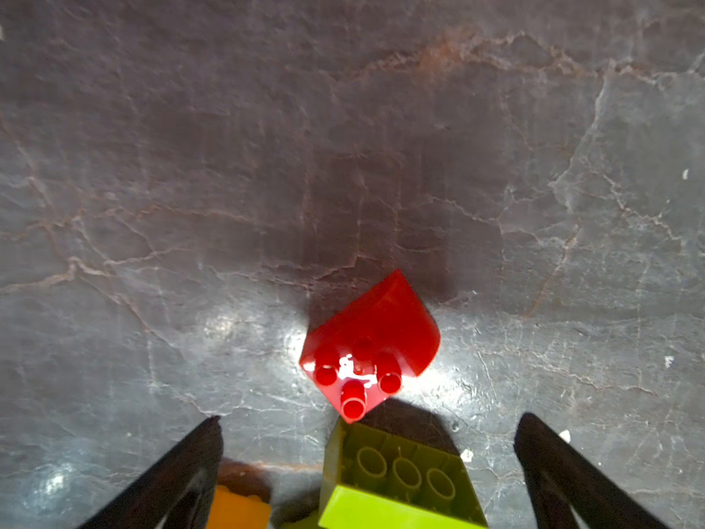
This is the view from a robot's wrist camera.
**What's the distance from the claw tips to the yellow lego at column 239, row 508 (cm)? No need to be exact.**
approx. 9cm

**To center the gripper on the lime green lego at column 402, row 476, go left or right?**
right

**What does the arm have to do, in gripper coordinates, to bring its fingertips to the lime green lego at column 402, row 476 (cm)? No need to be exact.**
right 2cm, down 5cm and forward 1cm

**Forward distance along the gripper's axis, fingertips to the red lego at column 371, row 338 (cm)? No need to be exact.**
approx. 2cm

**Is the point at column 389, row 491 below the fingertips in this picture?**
yep

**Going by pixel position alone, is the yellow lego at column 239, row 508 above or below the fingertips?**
below

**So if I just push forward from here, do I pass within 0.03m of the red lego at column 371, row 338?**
yep

